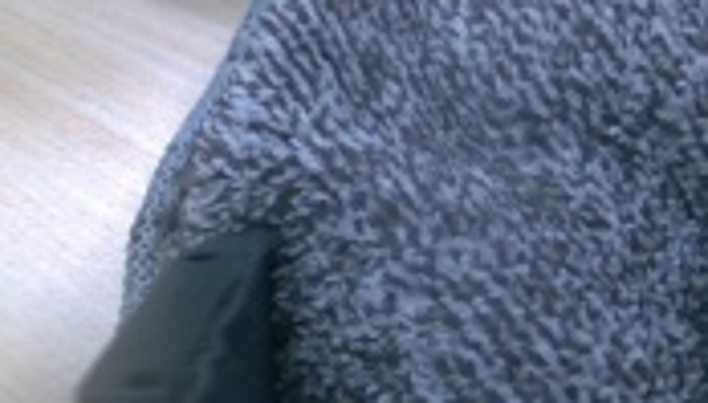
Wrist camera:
Q: Could you check which is nearer to the camera, pixel (x=339, y=71) or pixel (x=380, y=400)?
A: pixel (x=339, y=71) B: pixel (x=380, y=400)
A: B
Q: Could you check which is nearer to the camera, pixel (x=632, y=270) or pixel (x=266, y=71)?
A: pixel (x=632, y=270) B: pixel (x=266, y=71)
A: A
Q: Could you check which is nearer to the camera, pixel (x=490, y=327) or pixel (x=498, y=54)?
A: pixel (x=498, y=54) B: pixel (x=490, y=327)
A: B
Q: Could you estimate how far pixel (x=103, y=250) is from the camera?
A: 20 centimeters B: 32 centimeters C: 13 centimeters
A: C
Q: In the actual world, pixel (x=266, y=71) is how far from pixel (x=632, y=270)?
A: 8 centimeters B: 5 centimeters
A: B
